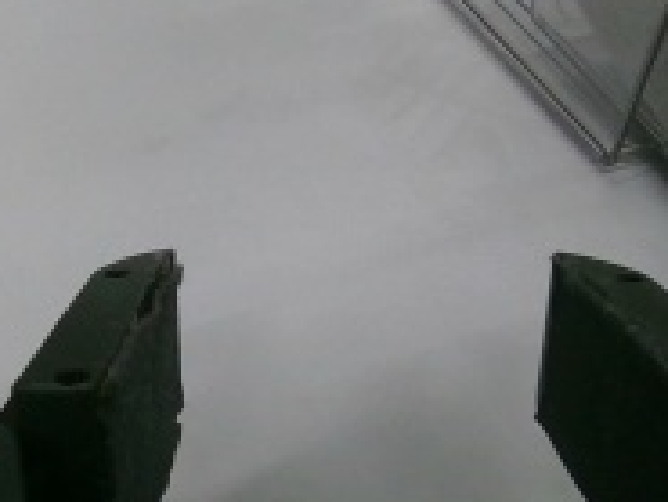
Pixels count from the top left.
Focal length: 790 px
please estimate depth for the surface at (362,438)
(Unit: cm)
about 12.5 centimeters

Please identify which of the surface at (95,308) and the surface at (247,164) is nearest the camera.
the surface at (95,308)

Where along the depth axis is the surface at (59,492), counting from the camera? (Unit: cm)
about 6.7 centimeters

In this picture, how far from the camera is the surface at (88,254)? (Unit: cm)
about 14.8 centimeters

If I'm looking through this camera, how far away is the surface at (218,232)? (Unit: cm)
about 15.2 centimeters

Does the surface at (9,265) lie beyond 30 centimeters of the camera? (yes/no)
no

